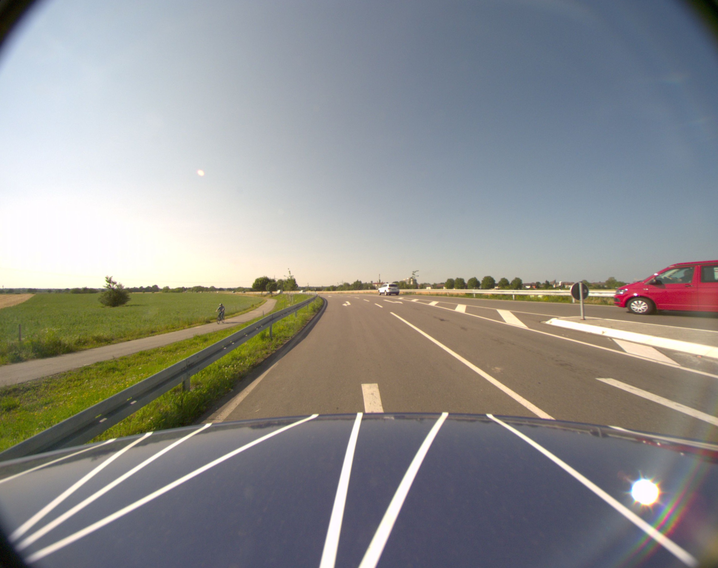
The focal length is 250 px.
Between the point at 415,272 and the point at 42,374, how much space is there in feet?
140

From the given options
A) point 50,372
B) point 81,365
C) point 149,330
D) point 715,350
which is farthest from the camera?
point 149,330

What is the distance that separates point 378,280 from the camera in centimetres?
5992

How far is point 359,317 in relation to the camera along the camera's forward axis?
1271 cm

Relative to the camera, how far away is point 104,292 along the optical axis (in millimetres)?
53645

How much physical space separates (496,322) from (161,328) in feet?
67.2

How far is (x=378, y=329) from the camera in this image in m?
9.41

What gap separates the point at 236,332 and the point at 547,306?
726 inches

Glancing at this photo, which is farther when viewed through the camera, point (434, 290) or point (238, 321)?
point (434, 290)

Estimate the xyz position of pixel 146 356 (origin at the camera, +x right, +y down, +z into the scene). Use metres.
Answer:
(-8.04, 2.60, 9.48)

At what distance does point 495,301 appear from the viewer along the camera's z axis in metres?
19.8

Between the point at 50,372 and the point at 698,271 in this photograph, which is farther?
the point at 698,271

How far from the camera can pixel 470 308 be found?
1485cm

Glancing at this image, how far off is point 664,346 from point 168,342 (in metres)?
18.1

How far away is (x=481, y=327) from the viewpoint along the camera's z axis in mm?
9149

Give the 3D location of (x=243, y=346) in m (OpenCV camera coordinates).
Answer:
(-2.60, 1.33, 5.60)

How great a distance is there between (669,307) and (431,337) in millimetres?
9062

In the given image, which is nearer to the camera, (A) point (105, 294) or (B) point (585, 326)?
(B) point (585, 326)

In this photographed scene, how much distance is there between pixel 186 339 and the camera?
13659mm

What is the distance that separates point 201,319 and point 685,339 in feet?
89.3

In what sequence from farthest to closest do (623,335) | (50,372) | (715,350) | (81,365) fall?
1. (81,365)
2. (50,372)
3. (623,335)
4. (715,350)

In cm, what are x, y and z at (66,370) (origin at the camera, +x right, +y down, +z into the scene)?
(-924, 261, 792)

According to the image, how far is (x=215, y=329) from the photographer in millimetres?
17947
